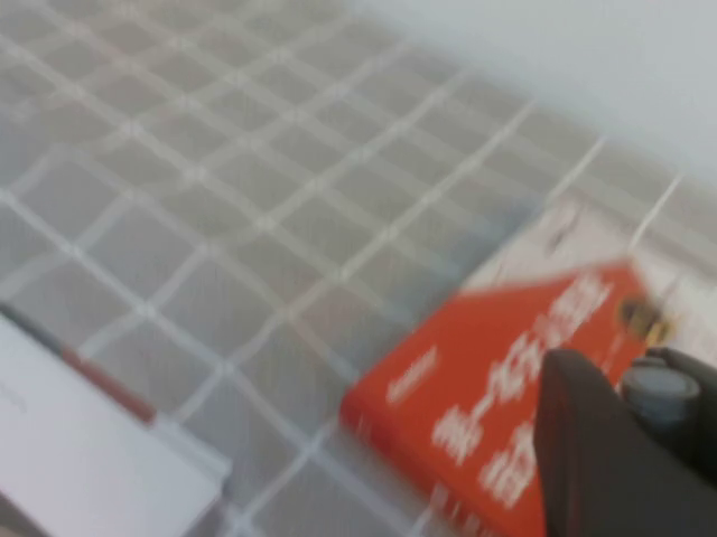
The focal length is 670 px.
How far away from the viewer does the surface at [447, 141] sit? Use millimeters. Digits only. 398
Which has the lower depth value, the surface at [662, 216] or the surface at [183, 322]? surface at [183, 322]
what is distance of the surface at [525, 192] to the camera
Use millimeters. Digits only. 375
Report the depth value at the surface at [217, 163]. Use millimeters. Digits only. 359
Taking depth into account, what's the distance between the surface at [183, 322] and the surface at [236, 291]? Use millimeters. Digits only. 28
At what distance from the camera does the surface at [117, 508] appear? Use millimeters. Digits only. 232
